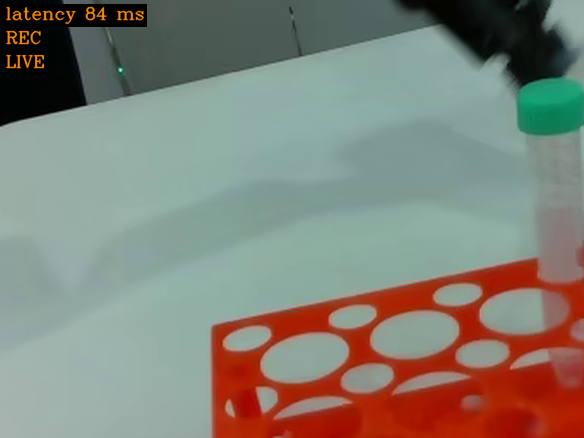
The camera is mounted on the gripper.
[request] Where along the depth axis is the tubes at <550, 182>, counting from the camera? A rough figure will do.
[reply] 0.33 meters
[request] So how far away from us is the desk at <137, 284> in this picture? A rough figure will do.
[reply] 0.53 meters
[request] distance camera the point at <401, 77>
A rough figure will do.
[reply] 0.70 meters
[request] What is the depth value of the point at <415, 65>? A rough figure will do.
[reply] 0.72 meters
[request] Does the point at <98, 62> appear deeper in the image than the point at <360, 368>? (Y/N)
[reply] Y
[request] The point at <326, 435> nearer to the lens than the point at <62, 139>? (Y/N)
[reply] Y
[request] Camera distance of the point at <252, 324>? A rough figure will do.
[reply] 0.37 meters
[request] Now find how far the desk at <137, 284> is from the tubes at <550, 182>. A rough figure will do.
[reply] 0.26 meters
